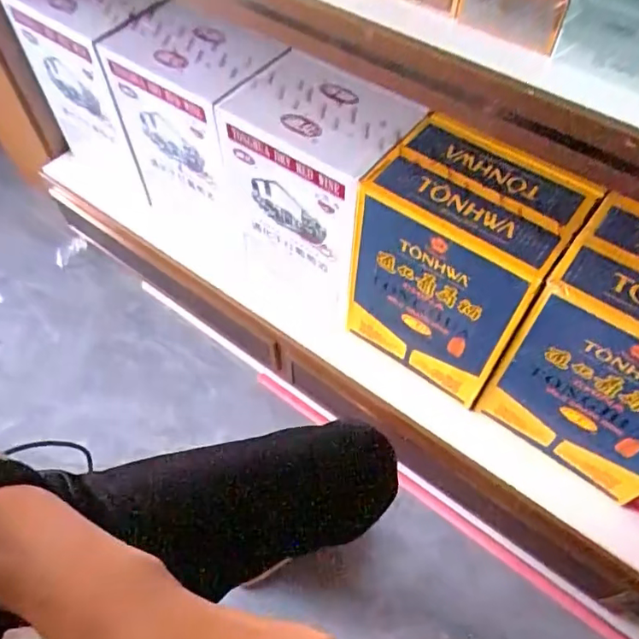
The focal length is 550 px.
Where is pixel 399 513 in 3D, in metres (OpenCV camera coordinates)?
(0.137, 0.334, 0.951)

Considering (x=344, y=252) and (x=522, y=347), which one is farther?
(x=344, y=252)

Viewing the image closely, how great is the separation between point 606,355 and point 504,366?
0.15 metres

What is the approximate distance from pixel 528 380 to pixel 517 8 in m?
0.45

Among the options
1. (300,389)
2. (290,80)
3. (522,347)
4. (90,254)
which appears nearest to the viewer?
(522,347)

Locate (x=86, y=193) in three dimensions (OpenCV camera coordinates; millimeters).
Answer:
(-479, -259, 1140)

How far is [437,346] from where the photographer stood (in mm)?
800

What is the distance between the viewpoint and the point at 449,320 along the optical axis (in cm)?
74.2

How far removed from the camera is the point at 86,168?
1109mm

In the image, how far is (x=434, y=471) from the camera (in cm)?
91.8

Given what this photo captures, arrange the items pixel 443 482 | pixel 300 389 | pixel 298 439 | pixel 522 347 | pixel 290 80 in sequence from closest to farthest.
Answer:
1. pixel 298 439
2. pixel 522 347
3. pixel 290 80
4. pixel 443 482
5. pixel 300 389

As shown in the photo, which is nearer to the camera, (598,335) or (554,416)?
(598,335)

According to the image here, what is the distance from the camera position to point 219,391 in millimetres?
1144

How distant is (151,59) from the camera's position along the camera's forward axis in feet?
2.74

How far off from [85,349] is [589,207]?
3.539ft

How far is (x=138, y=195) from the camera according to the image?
1.06 m

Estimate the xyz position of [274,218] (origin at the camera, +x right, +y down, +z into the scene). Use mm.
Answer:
(-69, -155, 849)

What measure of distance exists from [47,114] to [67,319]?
46.3cm

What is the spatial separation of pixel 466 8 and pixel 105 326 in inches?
40.23

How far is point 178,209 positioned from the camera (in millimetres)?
1020

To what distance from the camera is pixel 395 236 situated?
0.69m

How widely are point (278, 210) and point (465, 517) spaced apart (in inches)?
23.17
